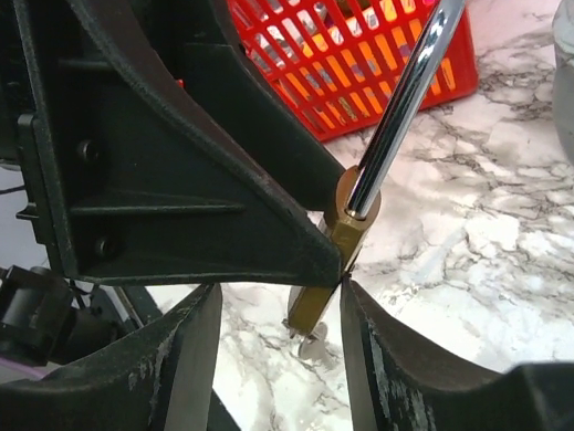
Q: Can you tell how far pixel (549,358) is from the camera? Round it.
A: About 27 centimeters.
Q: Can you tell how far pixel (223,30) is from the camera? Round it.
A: About 17 centimeters.
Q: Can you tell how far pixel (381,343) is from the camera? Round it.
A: About 9 centimeters.
